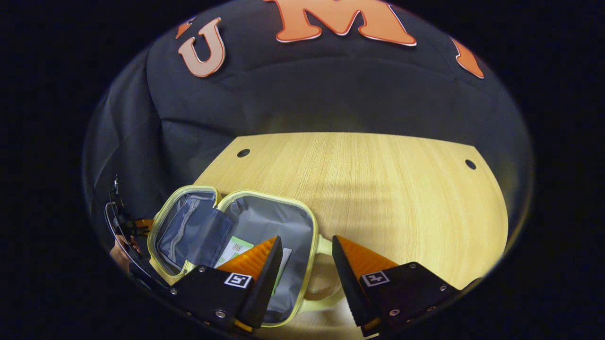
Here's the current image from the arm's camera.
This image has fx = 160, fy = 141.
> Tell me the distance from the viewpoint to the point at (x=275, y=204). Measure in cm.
Somewhere near 27.9 cm.
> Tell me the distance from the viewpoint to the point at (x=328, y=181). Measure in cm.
Somewhere near 36.4 cm.
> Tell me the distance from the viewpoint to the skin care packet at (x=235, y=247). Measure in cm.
Somewhere near 24.9 cm.
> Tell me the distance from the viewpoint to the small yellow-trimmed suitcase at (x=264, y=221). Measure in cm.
Somewhere near 29.8 cm.
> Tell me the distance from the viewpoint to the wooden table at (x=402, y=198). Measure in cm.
Somewhere near 28.5 cm.
